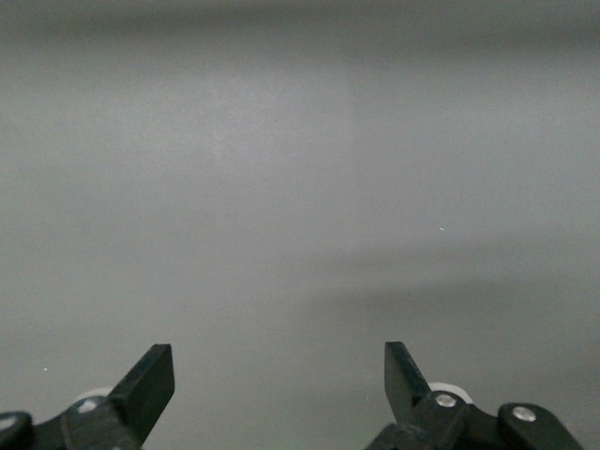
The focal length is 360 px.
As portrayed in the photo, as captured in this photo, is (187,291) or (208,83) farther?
(187,291)

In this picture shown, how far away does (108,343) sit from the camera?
62.9cm

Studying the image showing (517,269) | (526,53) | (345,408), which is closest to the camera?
(526,53)

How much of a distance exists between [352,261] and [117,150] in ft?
1.376

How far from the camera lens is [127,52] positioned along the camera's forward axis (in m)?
0.553

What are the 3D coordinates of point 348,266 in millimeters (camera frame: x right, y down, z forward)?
(75, 62, 604)

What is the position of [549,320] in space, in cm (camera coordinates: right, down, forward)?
(42.3, 15.6, 61.7)

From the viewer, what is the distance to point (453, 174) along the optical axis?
58.0 cm

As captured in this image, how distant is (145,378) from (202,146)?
496mm

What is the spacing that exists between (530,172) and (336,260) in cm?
34.2

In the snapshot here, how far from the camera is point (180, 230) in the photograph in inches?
23.48

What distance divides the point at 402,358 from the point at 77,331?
66.7 cm

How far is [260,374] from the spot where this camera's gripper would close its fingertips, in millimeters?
513

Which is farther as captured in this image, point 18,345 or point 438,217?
point 18,345

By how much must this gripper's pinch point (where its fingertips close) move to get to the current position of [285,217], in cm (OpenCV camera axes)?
(-1.8, -8.0, 42.8)

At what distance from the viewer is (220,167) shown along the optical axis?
58.0 centimetres

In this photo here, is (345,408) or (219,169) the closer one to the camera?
(219,169)

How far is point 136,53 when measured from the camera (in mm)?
553

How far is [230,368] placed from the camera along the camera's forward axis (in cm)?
63.4

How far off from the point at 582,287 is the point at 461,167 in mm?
296

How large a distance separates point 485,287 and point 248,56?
535 mm

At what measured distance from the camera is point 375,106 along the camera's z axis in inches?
22.20

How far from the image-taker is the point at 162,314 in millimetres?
619

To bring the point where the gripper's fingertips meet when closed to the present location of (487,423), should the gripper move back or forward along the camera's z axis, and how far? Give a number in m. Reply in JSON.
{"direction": "back", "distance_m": 0.062}

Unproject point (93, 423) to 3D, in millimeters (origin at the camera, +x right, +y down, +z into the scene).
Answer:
(-58, 54, 99)

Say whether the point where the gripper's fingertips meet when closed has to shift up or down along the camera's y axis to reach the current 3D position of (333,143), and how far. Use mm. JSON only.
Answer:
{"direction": "up", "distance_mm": 196}

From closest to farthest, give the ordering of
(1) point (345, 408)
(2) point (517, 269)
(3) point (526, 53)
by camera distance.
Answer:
1. (3) point (526, 53)
2. (2) point (517, 269)
3. (1) point (345, 408)
